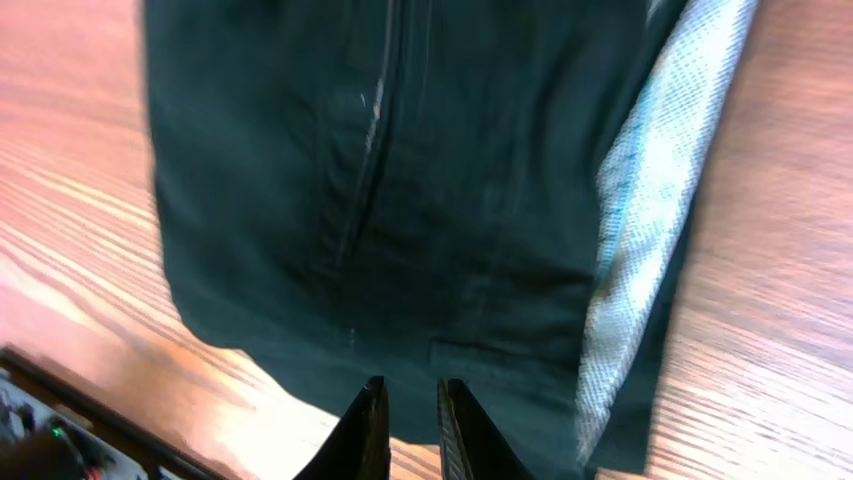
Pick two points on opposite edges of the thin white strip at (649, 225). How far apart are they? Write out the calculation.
Physical size ≈ 3.2 cm
Edges: (601, 210), (678, 235)
Size in pixels = sqrt((678 - 601)^2 + (235 - 210)^2) = 81 px
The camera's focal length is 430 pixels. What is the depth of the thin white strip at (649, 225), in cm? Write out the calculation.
Depth = focal length * physical size / size in pixels = 430 * 3.2 / 81 = 17.0 cm
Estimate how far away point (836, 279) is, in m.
0.161
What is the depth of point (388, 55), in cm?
19.3
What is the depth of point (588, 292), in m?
0.190
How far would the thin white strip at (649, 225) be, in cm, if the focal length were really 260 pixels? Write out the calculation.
Depth = focal length * physical size / size in pixels = 260 * 3.2 / 81 = 10.3 cm
